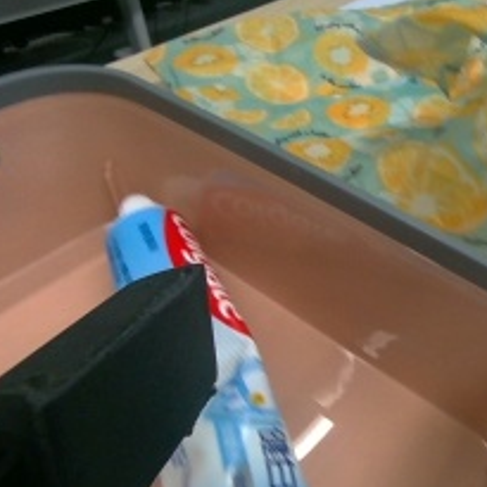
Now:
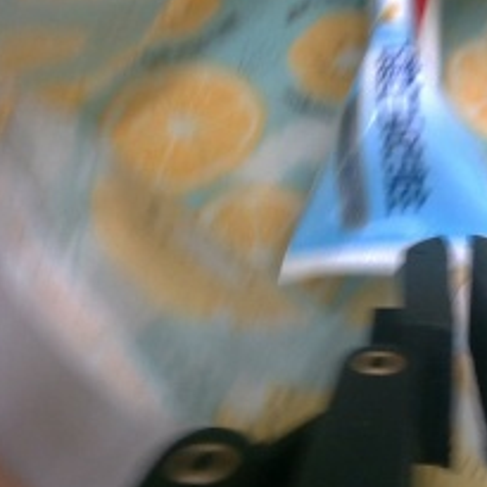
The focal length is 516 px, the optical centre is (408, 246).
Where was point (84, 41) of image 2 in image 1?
[386, 200]
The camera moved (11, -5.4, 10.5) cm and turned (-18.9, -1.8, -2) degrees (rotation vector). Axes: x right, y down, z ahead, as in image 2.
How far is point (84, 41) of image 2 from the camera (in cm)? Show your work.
In image 1: (386, 200)
Lens distortion: small
Corrected for the turn = (386, 200) rotated by (18.9, 1.8, 2) degrees = (406, 16)
Shift in x = 406 − 84 = 322 px
Pixels from centre = 406 − 408 = -2 px
Depth = (focal length × move right − pixels from centre × move ahead) ÷ shift = (516 × 11 − (-2) × 10.5) ÷ 322 = (5676 − (-21)) ÷ 322 = 5697 ÷ 322 = 17.7 cm
